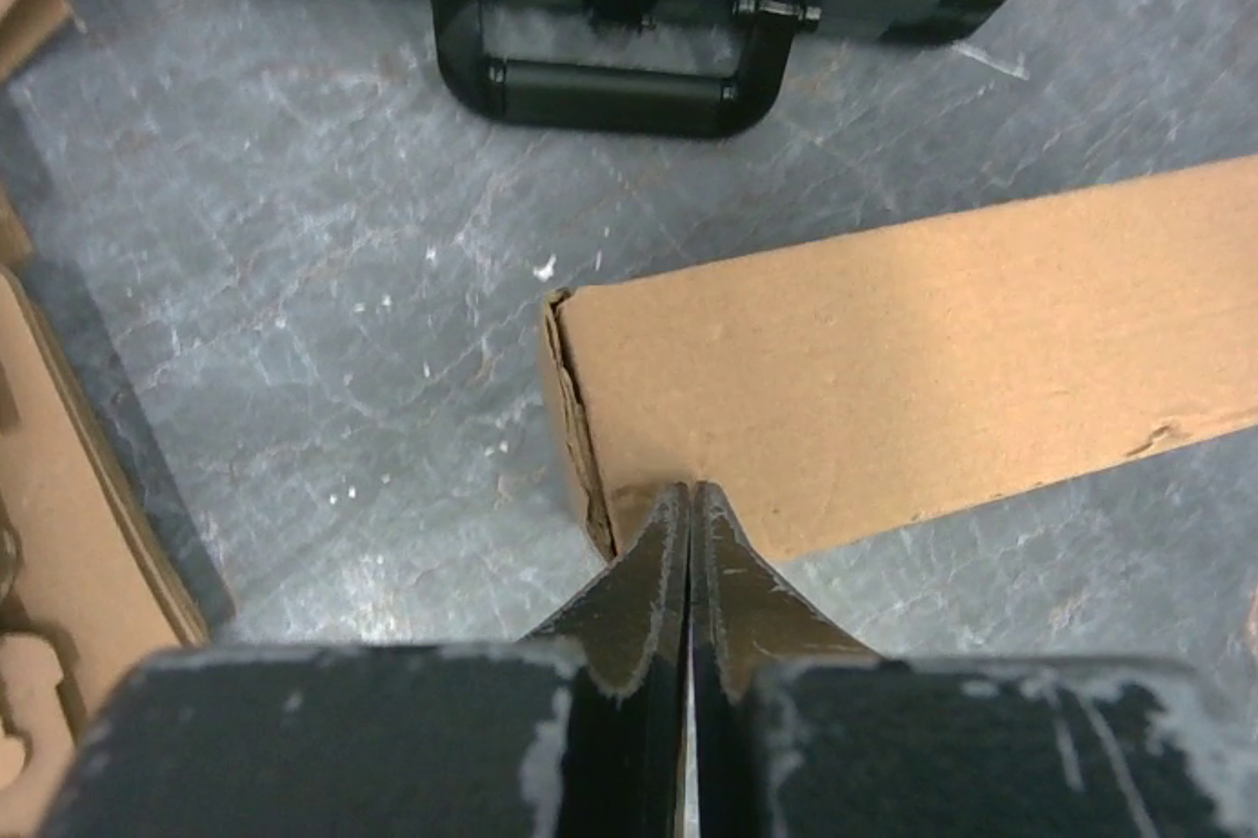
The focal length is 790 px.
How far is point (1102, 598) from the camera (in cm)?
37.2
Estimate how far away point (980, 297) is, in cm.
16.3
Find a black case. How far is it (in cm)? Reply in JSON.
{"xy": [551, 91], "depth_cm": 31.2}
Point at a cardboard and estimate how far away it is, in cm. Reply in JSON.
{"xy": [884, 375], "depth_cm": 15.8}
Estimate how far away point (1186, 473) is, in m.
0.387
